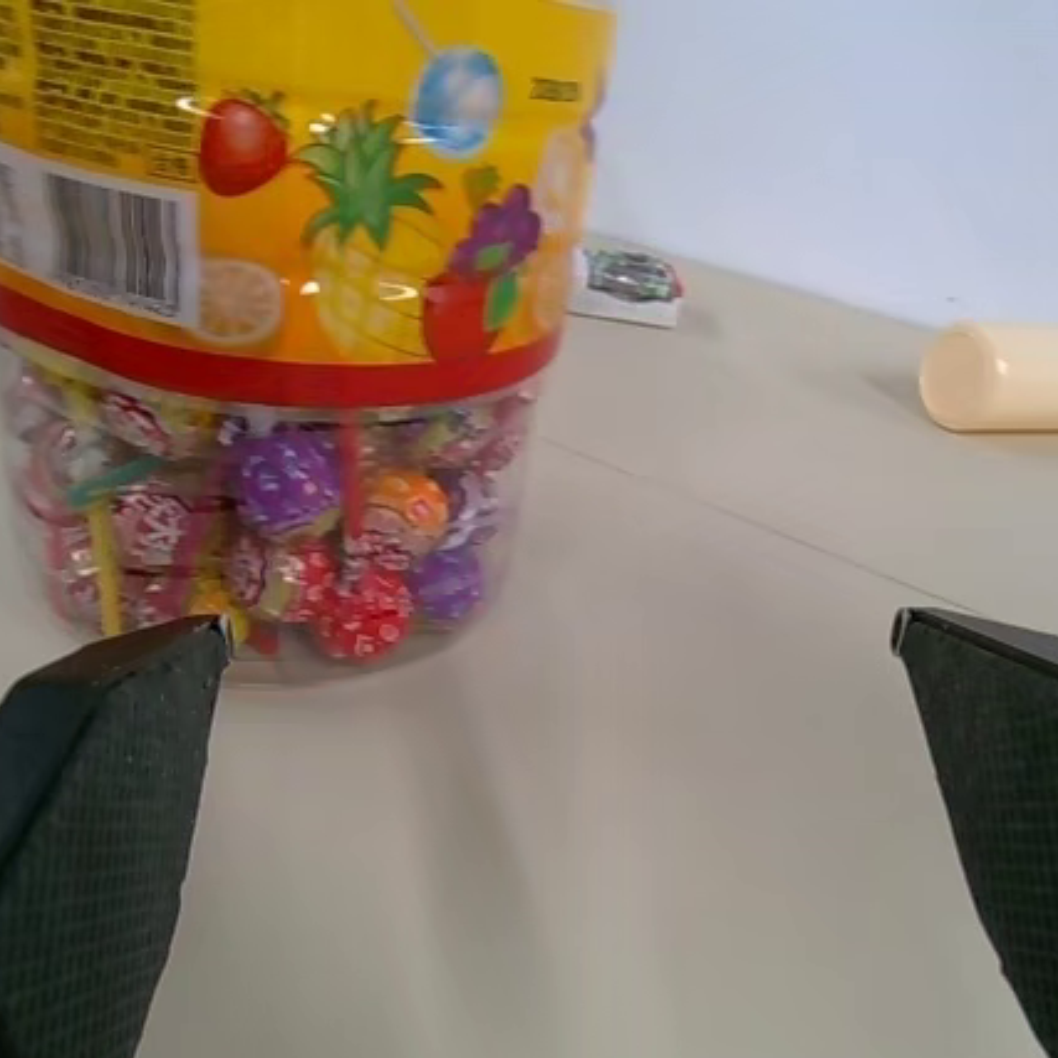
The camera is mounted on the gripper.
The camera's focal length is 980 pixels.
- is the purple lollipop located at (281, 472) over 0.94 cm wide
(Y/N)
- Y
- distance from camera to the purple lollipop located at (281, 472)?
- Approximately 21.1 cm
